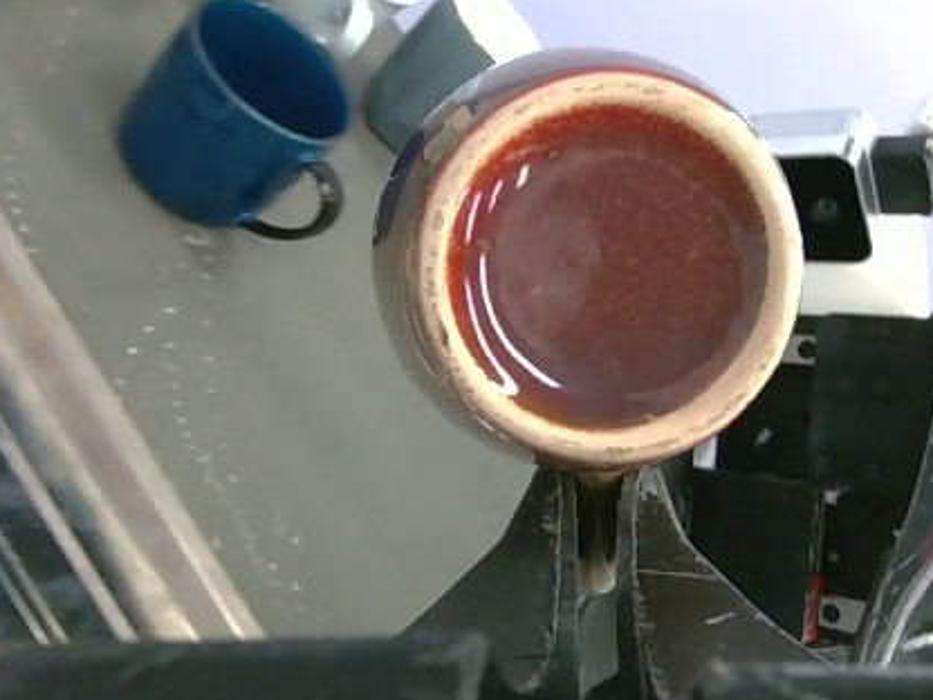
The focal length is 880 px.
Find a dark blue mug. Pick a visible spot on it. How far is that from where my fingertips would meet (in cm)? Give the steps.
Where the fingertips would meet: pixel (602, 489), depth ~ 14.9 cm
Dark blue mug: pixel (238, 111), depth ~ 39.9 cm
Ahead = object depth - fingertip depth = 39.9 - 14.9 = 25.0 cm
Right of the fingertips ~ -16.5 cm
Down from the fingertips ~ -14.1 cm
Distance = sqrt(ahead**2 + right**2 + down**2) = sqrt(25.0**2 + (-16.5)**2 + (-14.1)**2) = 33.1 cm
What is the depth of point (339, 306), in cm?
50.9
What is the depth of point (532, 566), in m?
0.099
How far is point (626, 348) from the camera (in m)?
0.105
